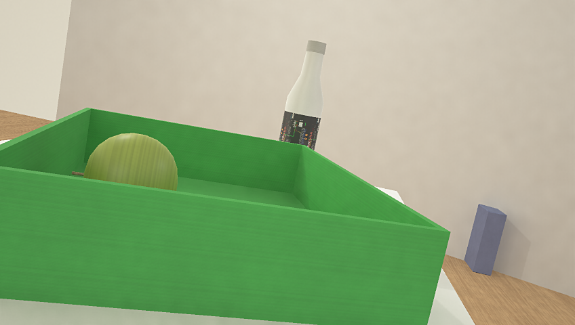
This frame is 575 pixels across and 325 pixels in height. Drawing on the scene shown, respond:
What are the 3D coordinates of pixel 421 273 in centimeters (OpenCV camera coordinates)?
(9.1, 7.6, 34.0)

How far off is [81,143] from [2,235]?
35.2 cm

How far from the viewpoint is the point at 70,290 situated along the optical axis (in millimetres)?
291

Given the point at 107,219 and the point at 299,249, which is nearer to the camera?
the point at 107,219

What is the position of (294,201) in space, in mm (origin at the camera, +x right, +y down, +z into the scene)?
(10, 53, 676)

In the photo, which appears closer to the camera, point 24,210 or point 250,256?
point 24,210

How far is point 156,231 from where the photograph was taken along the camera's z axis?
29.6 centimetres

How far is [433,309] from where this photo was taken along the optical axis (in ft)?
1.302

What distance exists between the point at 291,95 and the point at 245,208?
0.503m

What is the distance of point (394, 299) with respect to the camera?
0.339 metres

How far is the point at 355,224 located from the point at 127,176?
18.6 cm

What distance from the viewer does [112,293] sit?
0.297 metres

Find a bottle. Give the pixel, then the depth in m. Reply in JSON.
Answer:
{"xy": [305, 100], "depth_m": 0.776}

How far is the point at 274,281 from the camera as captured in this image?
12.52 inches

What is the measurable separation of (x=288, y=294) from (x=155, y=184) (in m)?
0.150

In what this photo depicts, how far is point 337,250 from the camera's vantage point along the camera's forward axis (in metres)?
0.324

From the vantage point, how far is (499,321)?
2.240m

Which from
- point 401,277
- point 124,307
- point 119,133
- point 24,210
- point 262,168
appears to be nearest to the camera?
point 24,210
